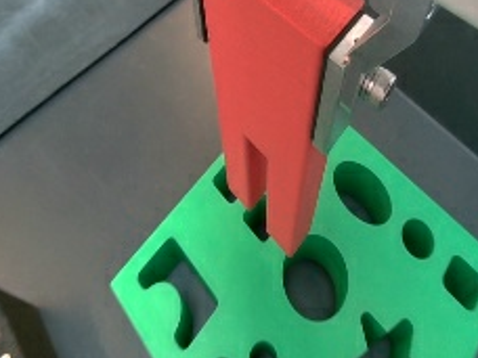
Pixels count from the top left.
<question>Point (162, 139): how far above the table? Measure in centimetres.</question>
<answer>roughly 0.0 cm</answer>
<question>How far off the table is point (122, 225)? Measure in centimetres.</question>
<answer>roughly 0.0 cm</answer>
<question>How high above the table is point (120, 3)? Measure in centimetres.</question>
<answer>roughly 2.5 cm</answer>
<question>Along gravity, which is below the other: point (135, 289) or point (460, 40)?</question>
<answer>point (135, 289)</answer>
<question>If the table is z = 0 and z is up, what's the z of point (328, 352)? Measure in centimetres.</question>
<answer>roughly 4.9 cm</answer>
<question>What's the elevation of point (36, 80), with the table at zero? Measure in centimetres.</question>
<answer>roughly 1.6 cm</answer>
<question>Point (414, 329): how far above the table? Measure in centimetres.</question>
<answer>roughly 5.0 cm</answer>
